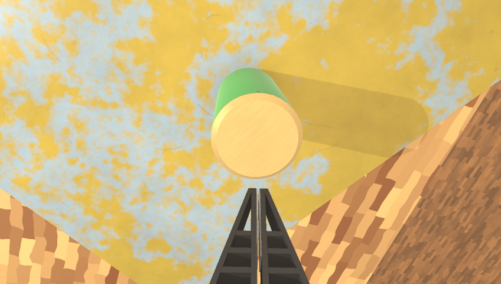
[request] State whether point (x=341, y=130) appears left or right of the gripper. Reply in plain English.
[reply] Right for point (x=341, y=130).
[request] In 3D, how far are the fingertips from the can? Reply in plain English.
[reply] 60 mm away.
[request] What is the projected distance from the fingertips to point (x=414, y=184) along the approach direction? Reply in plain English.
[reply] 162 mm or so.
[request] How far does the TCP still need to travel forward to reach the level of point (x=207, y=37)? Reply in plain English.
[reply] Point (x=207, y=37) is 188 mm ahead.
[request] aim check on point (x=207, y=37), tolerance 20 mm
(Y/N)
[reply] N
[request] Quick one: lateral offset from the jaws to point (x=414, y=184)? Reply in plain English.
[reply] My estimate is 204 mm right.
